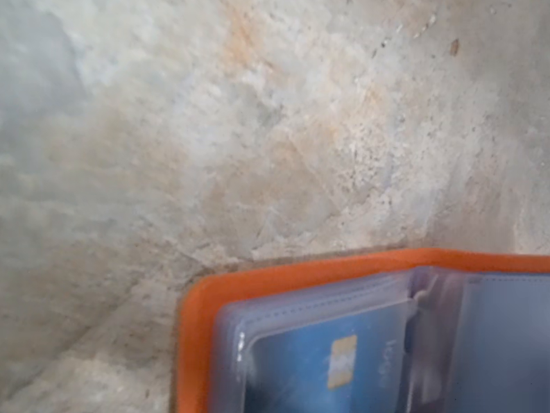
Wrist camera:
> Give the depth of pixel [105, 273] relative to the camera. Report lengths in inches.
3.0 inches
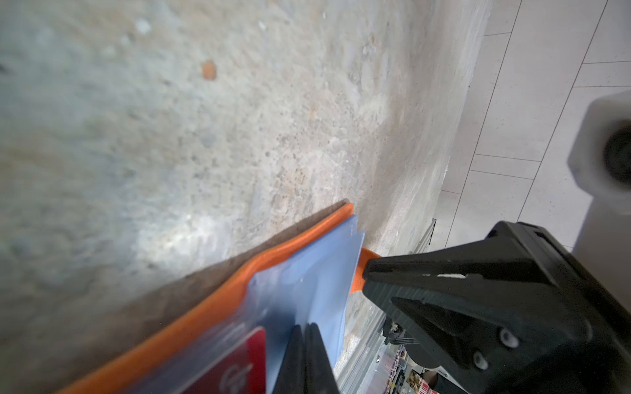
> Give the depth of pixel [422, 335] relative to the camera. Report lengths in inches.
4.7 inches
